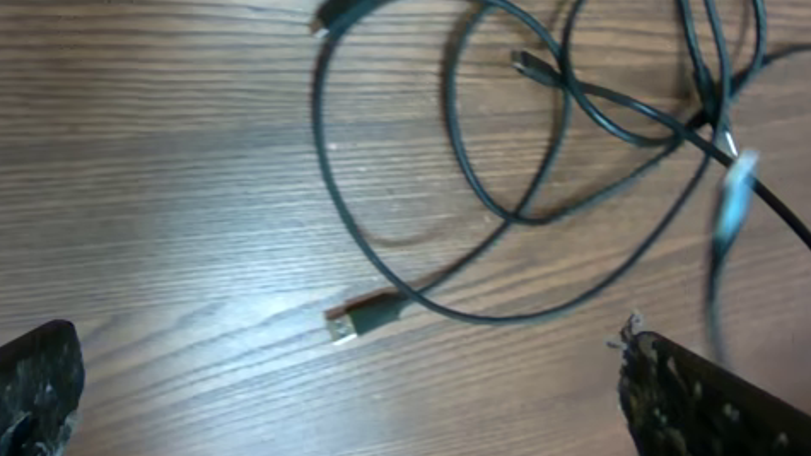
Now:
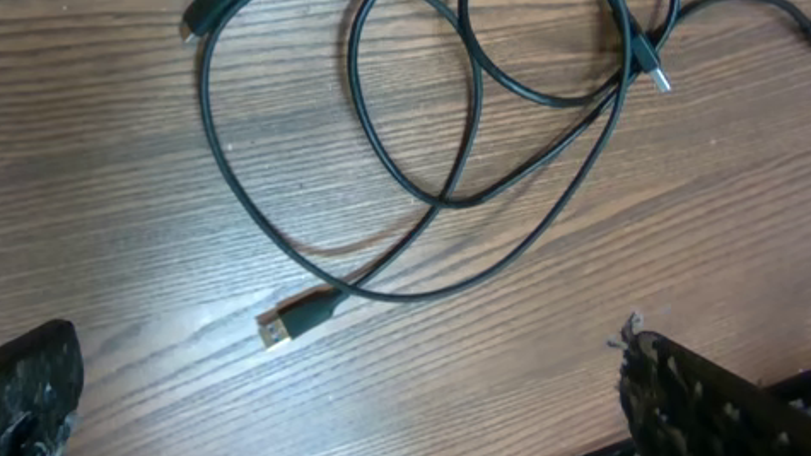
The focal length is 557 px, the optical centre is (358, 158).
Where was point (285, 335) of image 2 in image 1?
[352, 331]
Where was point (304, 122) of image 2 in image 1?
[404, 131]
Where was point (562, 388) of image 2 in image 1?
[588, 414]
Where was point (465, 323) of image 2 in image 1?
[512, 341]
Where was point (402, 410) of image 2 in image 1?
[439, 417]
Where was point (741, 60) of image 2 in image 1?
[805, 124]
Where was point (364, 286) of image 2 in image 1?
[428, 293]
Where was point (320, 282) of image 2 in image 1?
[389, 285]
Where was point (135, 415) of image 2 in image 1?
[197, 391]
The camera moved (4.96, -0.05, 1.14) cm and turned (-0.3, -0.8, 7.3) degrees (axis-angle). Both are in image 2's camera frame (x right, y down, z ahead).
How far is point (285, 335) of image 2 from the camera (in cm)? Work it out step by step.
In image 1: (352, 331)
Lens distortion: small
With the camera's turn undone = (352, 331) rotated by (0.3, 0.8, -7.3) degrees = (382, 327)
Parallax in x = 382 − 285 = 97 px
Pixels from centre = 382 − 358 = 24 px
Depth = (focal length × move right − pixels from centre × move ahead) / parallax = (557 × 4.96 − 24 × 1.14) / 97 = (2762.72 − 27.36) / 97 = 2735.36 / 97 = 28.2 cm
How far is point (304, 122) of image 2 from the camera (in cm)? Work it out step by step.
In image 1: (404, 131)
Lens distortion: small
With the camera's turn undone = (404, 131) rotated by (0.3, 0.8, -7.3) degrees = (408, 122)
Parallax in x = 408 − 304 = 104 px
Pixels from centre = 408 − 358 = 50 px
Depth = (focal length × move right − pixels from centre × move ahead) / parallax = (557 × 4.96 − 50 × 1.14) / 104 = (2762.72 − 57) / 104 = 2705.72 / 104 = 26.0 cm
